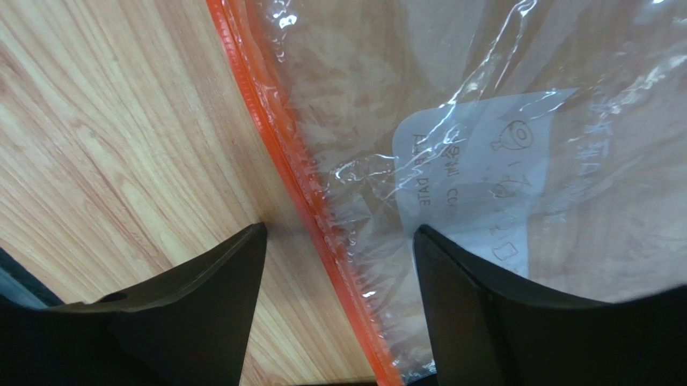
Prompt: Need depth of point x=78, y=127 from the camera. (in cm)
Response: 12.4 cm

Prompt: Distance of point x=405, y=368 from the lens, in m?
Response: 0.213 m

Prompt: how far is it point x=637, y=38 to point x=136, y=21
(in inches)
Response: 6.2 in

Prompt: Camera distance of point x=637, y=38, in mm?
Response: 110 mm

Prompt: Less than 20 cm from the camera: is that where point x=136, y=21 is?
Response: yes

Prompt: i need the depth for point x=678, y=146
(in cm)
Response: 13.1 cm

